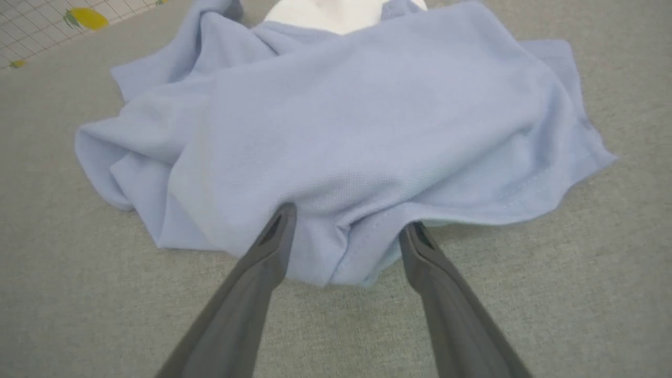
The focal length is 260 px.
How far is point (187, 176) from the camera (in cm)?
12.7
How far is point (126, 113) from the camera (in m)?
0.178
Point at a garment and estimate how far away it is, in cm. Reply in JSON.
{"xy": [356, 137], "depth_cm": 12.0}
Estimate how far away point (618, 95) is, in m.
0.157
